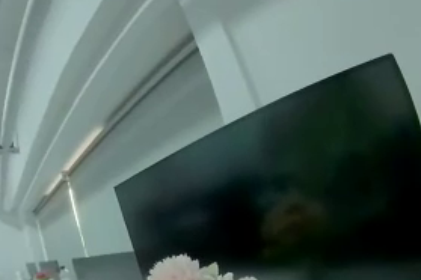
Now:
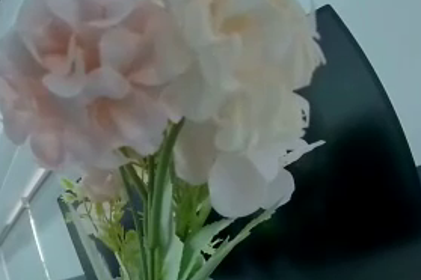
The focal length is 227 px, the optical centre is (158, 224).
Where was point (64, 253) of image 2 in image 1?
[102, 225]
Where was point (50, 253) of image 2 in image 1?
[88, 224]
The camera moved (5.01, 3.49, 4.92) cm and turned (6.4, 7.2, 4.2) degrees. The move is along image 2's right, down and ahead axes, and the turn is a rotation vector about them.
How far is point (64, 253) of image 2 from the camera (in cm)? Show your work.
Same point in image 1: (102, 225)
Lens distortion: too large to triangulate
Depth: about 145.2 cm
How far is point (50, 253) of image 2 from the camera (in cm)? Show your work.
Same point in image 1: (88, 224)
Lens distortion: too large to triangulate
Depth: about 160.5 cm
